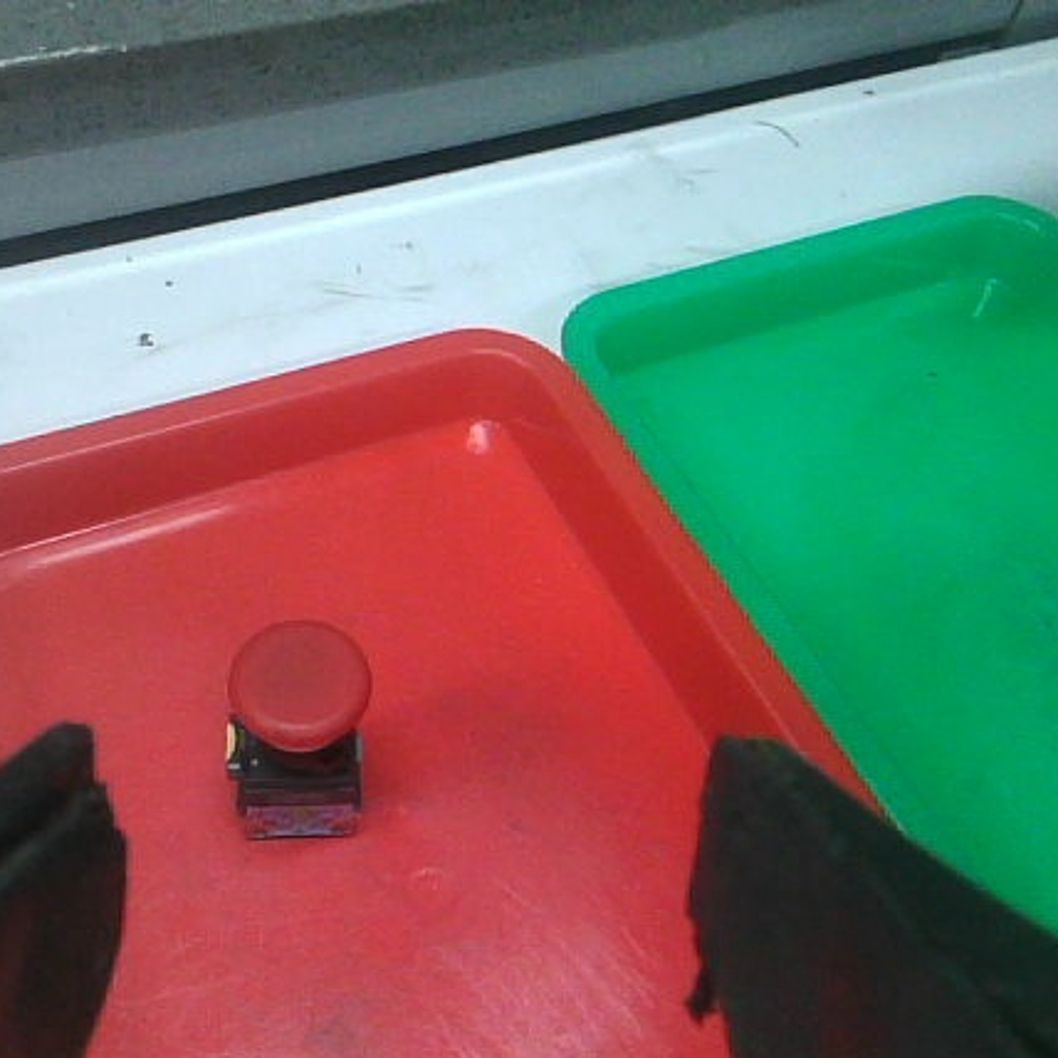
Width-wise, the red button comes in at 3.6 centimetres.
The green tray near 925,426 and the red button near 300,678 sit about 31.6 centimetres from each other.
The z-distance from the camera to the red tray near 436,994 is 35.0 centimetres.
